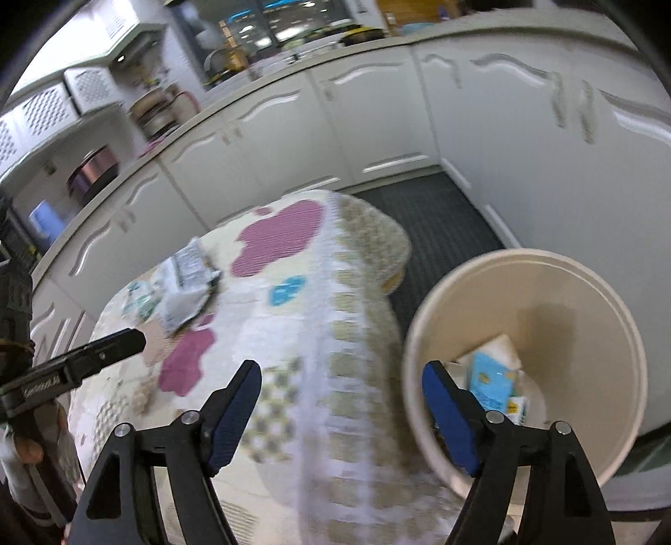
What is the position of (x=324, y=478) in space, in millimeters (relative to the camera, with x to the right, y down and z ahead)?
(-7, 100, 118)

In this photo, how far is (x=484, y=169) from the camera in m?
0.674

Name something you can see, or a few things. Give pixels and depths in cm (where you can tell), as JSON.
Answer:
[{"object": "white wrapper", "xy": [189, 285], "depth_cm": 24.7}, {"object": "dark ribbed floor mat", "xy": [432, 218], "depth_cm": 98.0}, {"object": "beige bin", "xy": [596, 319]}]

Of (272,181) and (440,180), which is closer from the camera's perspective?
(440,180)

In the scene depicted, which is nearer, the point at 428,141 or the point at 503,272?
the point at 503,272

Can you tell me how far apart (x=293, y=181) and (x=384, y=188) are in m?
0.472

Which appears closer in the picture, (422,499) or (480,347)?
(422,499)

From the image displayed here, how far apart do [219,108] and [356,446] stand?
1.339 meters

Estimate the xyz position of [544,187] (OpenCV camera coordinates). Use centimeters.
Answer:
(45.0, -23.9, 39.0)

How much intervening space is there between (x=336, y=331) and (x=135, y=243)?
1.166m

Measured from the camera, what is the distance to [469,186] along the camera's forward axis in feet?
2.845

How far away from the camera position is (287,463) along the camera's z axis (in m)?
0.129

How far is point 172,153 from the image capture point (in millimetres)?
1009

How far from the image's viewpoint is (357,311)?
0.634 feet

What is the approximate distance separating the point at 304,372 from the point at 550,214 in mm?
590

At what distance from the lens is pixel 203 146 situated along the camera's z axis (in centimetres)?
102.1

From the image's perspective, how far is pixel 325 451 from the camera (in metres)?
0.128

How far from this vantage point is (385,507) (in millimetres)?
106
